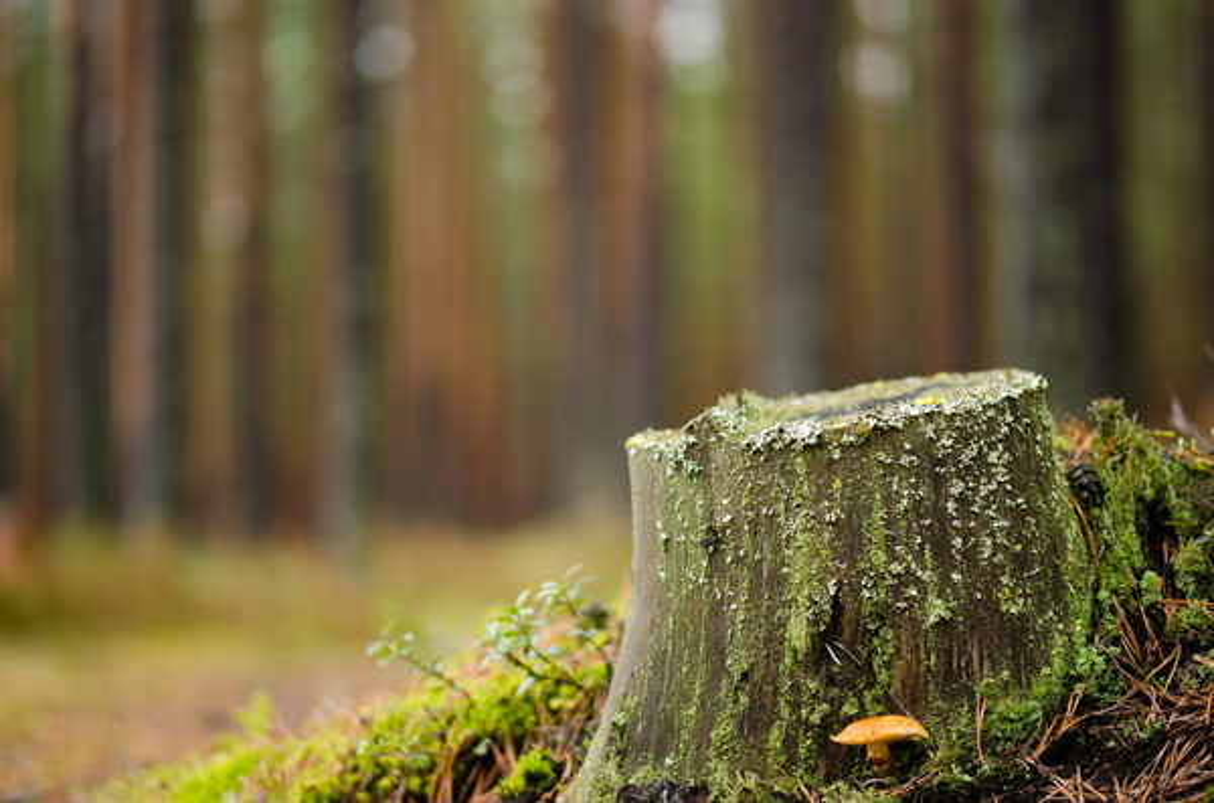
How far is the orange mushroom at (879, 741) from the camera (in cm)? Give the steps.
Edges: (844, 728), (894, 774)
Real size: about 12.2 cm
Apparent size = sqrt((894 - 844)^2 + (774 - 728)^2) = 68 px
Focal length: about 810 px
Distance from the camera = focal length * real size / apparent size = 810 * 12.2 / 68 = 145.3 cm
